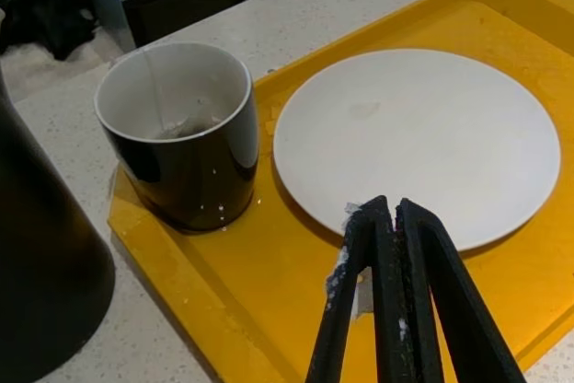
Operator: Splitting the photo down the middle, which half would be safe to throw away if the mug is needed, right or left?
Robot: right
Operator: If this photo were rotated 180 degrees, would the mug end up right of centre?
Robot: yes
